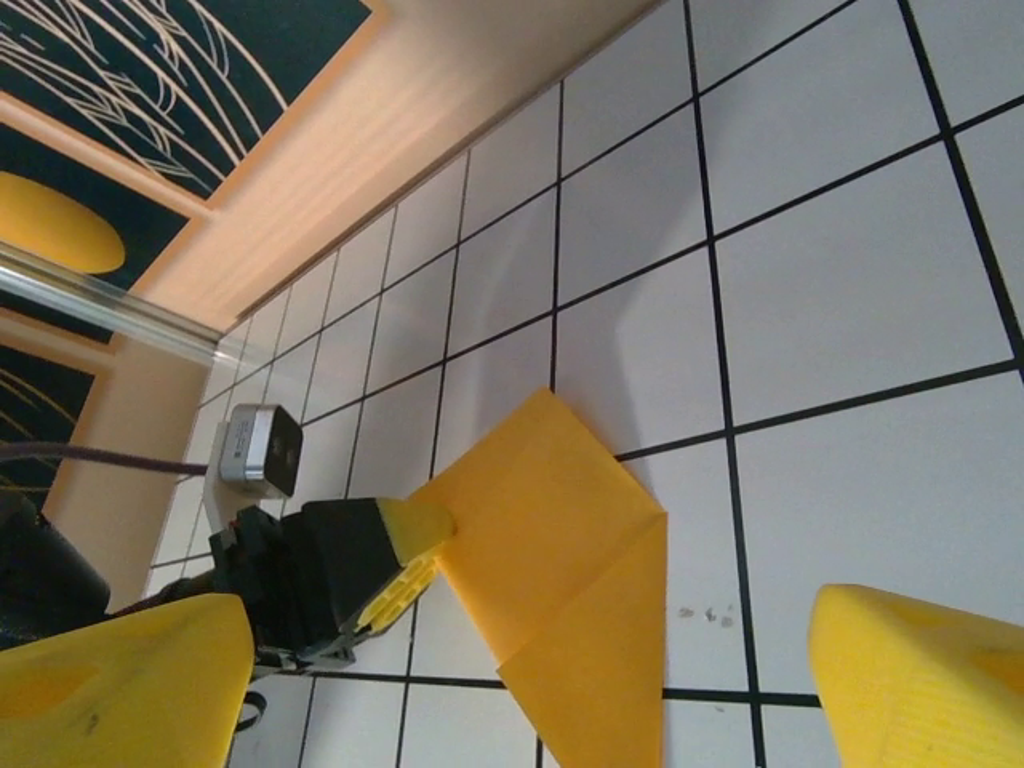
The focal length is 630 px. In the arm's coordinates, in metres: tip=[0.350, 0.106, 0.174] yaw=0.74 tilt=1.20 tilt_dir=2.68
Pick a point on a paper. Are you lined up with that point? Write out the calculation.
Paper: at (552, 560)
Spot straight below the gripper: (891, 712)
Offset right in the picture ≈ -0.117 m
Offset up in the picture ≈ 0.072 m
Picture right, in the arm's axes = (cos(yaw), sin(yaw)) = (cos(0.74), sin(0.74)) = (0.738, 0.674)
Picture up, in the arm's axes = (-sin(yaw), cos(yaw)) = (-0.674, 0.738)
Move = offset right × picture right + offset up × picture up = -0.117 × (0.738, 0.674) + 0.072 × (-0.674, 0.738) = (-0.135, -0.026) m
Target = tip + move = (0.350, 0.106) + (-0.135, -0.026) = (0.215, 0.080) m
Distance to move = √((-0.135)² + (-0.026)²) = 0.137 m
Lined up (within 0.02 m)? 0.137 ≥ 0.02, so no
